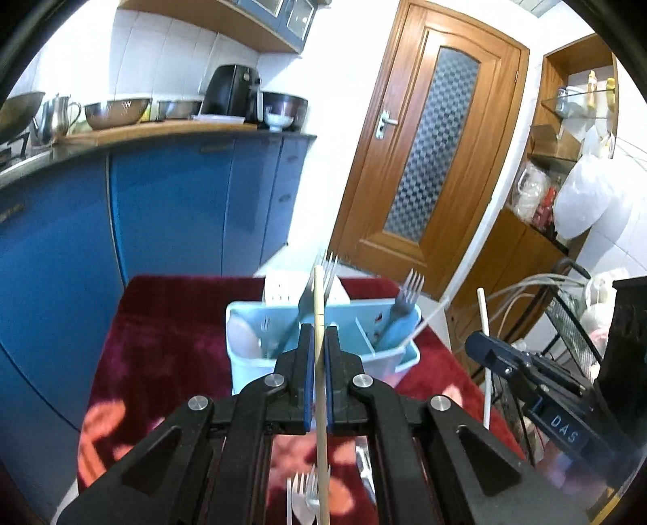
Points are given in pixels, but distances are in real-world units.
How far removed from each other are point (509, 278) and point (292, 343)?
1.110 meters

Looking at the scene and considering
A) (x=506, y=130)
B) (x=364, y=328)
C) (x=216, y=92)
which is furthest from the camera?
(x=506, y=130)

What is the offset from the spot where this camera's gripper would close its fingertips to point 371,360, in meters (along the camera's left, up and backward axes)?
(-0.039, -0.038, -0.056)

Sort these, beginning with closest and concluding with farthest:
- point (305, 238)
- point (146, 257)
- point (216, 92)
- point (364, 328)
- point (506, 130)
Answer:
point (364, 328) < point (146, 257) < point (216, 92) < point (506, 130) < point (305, 238)

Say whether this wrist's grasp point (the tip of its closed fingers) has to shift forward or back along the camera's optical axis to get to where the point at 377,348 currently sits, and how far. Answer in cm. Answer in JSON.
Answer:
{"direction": "forward", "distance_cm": 16.0}

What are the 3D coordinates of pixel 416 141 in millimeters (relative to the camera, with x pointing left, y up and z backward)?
(-545, 741, -1233)

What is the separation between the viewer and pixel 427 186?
52.92 inches

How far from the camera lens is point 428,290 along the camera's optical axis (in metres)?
1.640

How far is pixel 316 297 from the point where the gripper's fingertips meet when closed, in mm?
20

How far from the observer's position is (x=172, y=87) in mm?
745

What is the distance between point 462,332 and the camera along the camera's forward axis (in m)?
1.184

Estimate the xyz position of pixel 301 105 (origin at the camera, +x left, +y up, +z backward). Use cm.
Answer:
(11.7, 89.7, -114.7)

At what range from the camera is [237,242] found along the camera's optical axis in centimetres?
105.2

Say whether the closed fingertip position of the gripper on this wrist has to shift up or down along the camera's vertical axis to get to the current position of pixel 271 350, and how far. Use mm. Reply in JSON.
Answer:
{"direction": "down", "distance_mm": 47}

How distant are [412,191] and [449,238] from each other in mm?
392

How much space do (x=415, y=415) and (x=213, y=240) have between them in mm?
911

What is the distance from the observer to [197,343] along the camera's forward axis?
0.305 meters

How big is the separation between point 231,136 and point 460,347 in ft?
4.624

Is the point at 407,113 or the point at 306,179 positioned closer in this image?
the point at 407,113

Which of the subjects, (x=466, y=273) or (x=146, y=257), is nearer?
(x=146, y=257)

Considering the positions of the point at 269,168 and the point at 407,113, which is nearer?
the point at 269,168

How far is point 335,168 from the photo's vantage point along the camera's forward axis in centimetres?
144.5

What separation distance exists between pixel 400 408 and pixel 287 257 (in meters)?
1.618

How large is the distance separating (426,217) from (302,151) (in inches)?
33.80

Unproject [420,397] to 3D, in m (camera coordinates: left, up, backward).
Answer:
(-0.144, -0.190, -0.313)

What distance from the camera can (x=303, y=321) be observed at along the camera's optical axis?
0.225m

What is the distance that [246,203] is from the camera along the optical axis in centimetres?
98.6
